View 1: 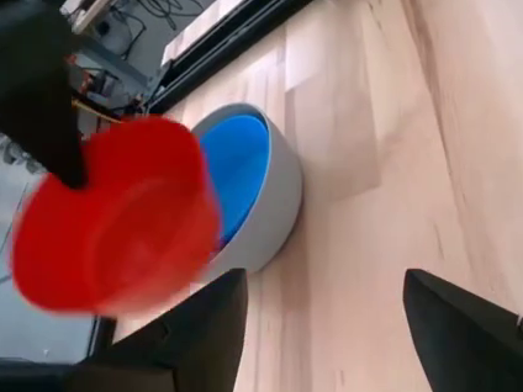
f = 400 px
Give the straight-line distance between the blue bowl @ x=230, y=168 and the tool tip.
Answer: Roughly 278 mm.
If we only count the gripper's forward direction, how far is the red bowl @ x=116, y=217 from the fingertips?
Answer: Roughly 142 mm.
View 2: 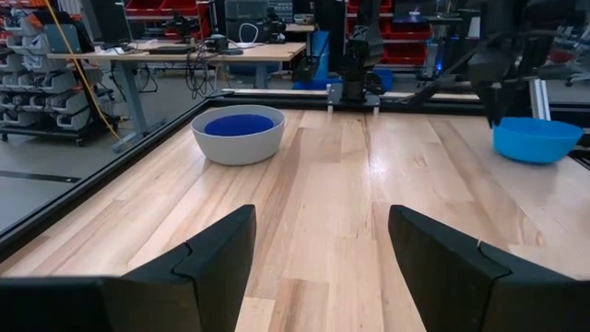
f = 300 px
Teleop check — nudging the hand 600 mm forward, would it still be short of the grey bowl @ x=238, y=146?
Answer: No.
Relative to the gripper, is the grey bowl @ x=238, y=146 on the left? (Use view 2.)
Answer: Yes.
